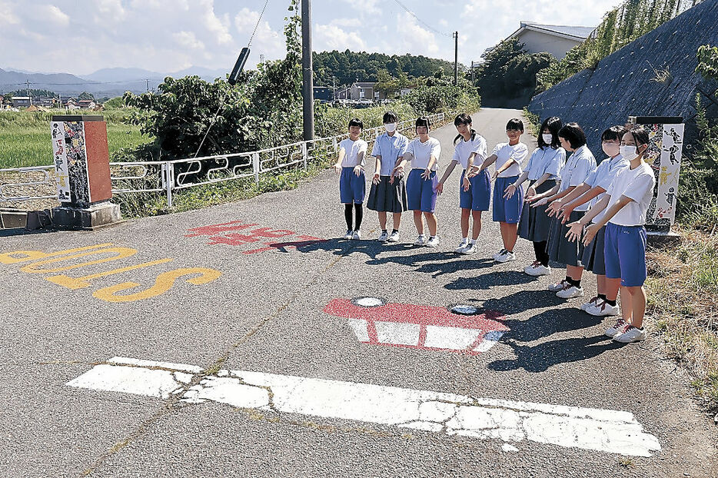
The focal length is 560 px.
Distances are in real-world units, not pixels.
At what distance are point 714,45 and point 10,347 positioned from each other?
12219 millimetres

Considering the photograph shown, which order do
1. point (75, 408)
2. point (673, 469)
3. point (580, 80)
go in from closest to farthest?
1. point (673, 469)
2. point (75, 408)
3. point (580, 80)

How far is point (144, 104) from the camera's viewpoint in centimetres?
1539

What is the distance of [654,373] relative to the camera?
4.10 metres

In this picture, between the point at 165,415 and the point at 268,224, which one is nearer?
the point at 165,415

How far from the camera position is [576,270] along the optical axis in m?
5.64

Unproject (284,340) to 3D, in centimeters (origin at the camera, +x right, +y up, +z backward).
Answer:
(-62, -84, -467)

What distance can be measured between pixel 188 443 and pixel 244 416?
1.27ft

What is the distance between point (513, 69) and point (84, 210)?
193 ft

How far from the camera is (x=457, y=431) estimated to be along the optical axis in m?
3.34

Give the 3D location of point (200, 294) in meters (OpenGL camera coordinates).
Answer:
(-1.64, -0.58, -5.80)

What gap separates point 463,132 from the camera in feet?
23.0

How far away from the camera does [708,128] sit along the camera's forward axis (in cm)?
877

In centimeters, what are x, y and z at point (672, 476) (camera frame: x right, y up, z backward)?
(165, -125, -295)

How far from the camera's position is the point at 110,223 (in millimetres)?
9273

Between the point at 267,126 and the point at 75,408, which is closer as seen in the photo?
the point at 75,408

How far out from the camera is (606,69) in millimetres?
19719

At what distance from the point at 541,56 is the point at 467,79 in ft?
25.8

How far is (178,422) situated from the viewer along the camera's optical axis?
340cm

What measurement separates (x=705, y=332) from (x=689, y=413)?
54.8 inches

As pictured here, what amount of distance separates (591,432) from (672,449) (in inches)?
16.7

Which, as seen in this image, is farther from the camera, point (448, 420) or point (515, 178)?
point (515, 178)

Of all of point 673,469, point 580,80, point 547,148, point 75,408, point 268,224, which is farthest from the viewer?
point 580,80
